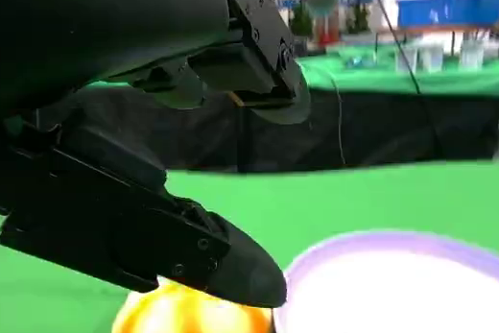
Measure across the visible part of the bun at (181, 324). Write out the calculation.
True size ~ 10.2 cm
Edges: (113, 324), (272, 324)
Size in pixels = 272 - 113 = 159 px
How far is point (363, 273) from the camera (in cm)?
31.5
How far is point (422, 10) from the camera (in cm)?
93.3
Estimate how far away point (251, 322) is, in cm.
23.2
